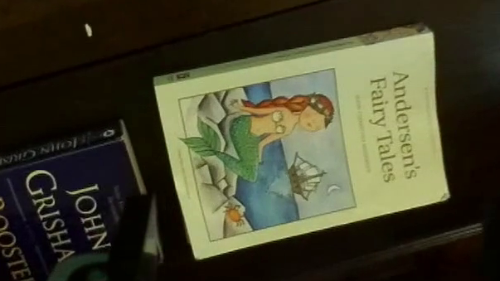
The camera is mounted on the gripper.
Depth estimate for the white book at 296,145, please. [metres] about 0.434 meters
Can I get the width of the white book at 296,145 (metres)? about 0.134 meters
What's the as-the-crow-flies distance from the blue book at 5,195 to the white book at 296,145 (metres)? about 0.203 meters
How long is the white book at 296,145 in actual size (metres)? about 0.202 meters
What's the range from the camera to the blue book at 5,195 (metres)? about 0.407 meters
